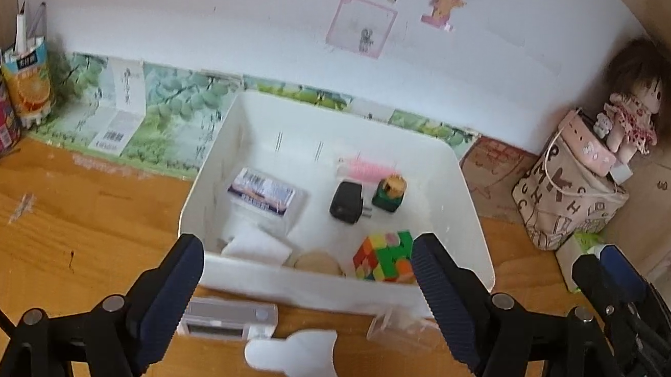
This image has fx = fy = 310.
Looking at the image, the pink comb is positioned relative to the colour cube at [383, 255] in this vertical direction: up.
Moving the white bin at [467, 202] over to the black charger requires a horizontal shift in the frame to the left.
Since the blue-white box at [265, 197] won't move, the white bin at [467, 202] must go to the left in the image to meet it.
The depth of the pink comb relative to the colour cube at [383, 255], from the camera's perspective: farther.
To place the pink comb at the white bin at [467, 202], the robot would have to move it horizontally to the right in the image.
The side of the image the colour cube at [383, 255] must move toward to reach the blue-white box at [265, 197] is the left.
